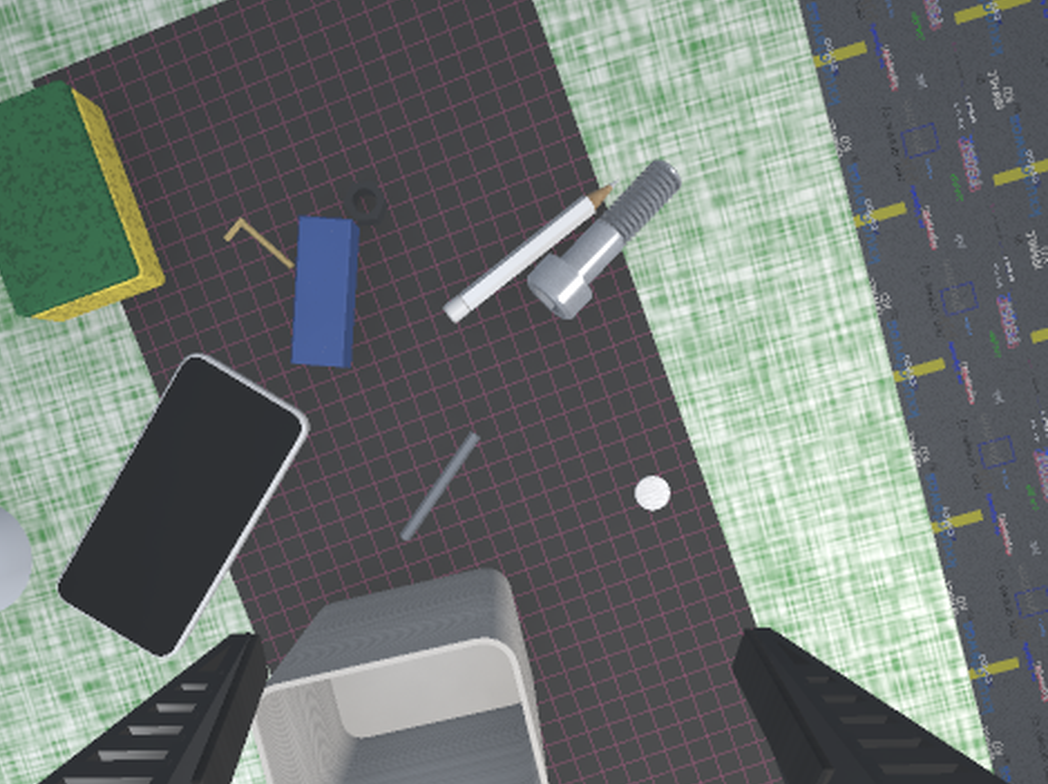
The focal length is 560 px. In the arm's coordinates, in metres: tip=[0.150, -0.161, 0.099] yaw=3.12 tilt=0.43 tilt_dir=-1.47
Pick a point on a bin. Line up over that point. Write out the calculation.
Bin: pixel (405, 720)
Going straight down, the gripper lands at: (495, 494)
Offset right in the picture ≈ -0.049 m
Offset up in the picture ≈ -0.127 m
Picture right, in the arm's axes = (cos(yaw), sin(yaw)) = (cos(3.12), sin(3.12)) = (-1.000, 0.022)
Picture up, in the arm's axes = (-sin(yaw), cos(yaw)) = (-0.022, -1.000)
Move = offset right × picture right + offset up × picture up = -0.049 × (-1.000, 0.022) + (-0.127) × (-0.022, -1.000) = (0.052, 0.126) m
Goal = tip + move = (0.150, -0.161) + (0.052, 0.126) = (0.202, -0.035) m
Length of the move = √(0.052² + 0.126²) = 0.136 m
Already lined up (within 0.02 m)? 0.136 ≥ 0.02, so no
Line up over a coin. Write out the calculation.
Coin: pixel (651, 492)
Going straight down, the gripper lands at: (495, 494)
Offset right in the picture ≈ 0.083 m
Offset up in the picture ≈ 0.002 m
Picture right, in the arm's axes = (cos(yaw), sin(yaw)) = (cos(3.12), sin(3.12)) = (-1.000, 0.022)
Picture up, in the arm's axes = (-sin(yaw), cos(yaw)) = (-0.022, -1.000)
Move = offset right × picture right + offset up × picture up = 0.083 × (-1.000, 0.022) + 0.002 × (-0.022, -1.000) = (-0.083, 0.000) m
Goal = tip + move = (0.150, -0.161) + (-0.083, 0.000) = (0.067, -0.161) m
Length of the move = √((-0.083)² + 0.000²) = 0.083 m
Already lined up (within 0.02 m)? 0.083 ≥ 0.02, so no
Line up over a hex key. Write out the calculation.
Hex key: pixel (260, 240)
Going straight down, the gripper lands at: (495, 494)
Offset right in the picture ≈ -0.126 m
Offset up in the picture ≈ 0.135 m
Picture right, in the arm's axes = (cos(yaw), sin(yaw)) = (cos(3.12), sin(3.12)) = (-1.000, 0.022)
Picture up, in the arm's axes = (-sin(yaw), cos(yaw)) = (-0.022, -1.000)
Move = offset right × picture right + offset up × picture up = -0.126 × (-1.000, 0.022) + 0.135 × (-0.022, -1.000) = (0.123, -0.138) m
Goal = tip + move = (0.150, -0.161) + (0.123, -0.138) = (0.273, -0.299) m
Length of the move = √(0.123² + (-0.138)²) = 0.185 m
Already lined up (within 0.02 m)? 0.185 ≥ 0.02, so no
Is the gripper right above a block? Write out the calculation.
Block: pixel (325, 291)
Going straight down, the gripper lands at: (495, 494)
Offset right in the picture ≈ -0.087 m
Offset up in the picture ≈ 0.106 m
Picture right, in the arm's axes = (cos(yaw), sin(yaw)) = (cos(3.12), sin(3.12)) = (-1.000, 0.022)
Picture up, in the arm's axes = (-sin(yaw), cos(yaw)) = (-0.022, -1.000)
Move = offset right × picture right + offset up × picture up = -0.087 × (-1.000, 0.022) + 0.106 × (-0.022, -1.000) = (0.085, -0.108) m
Goal = tip + move = (0.150, -0.161) + (0.085, -0.108) = (0.235, -0.269) m
Length of the move = √(0.085² + (-0.108)²) = 0.137 m
Lined up (within 0.02 m)? 0.137 ≥ 0.02, so no
